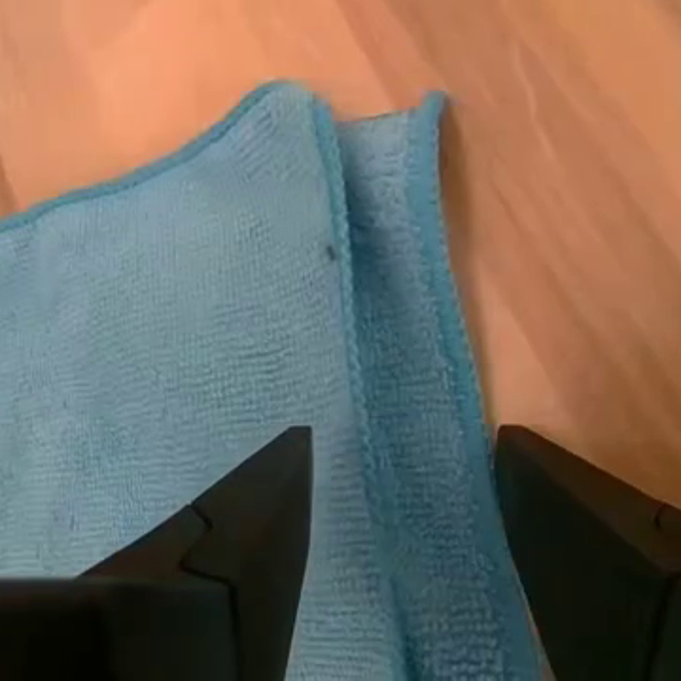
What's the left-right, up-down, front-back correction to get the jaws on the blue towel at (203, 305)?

48 millimetres to the left; 13 millimetres up; 42 millimetres forward

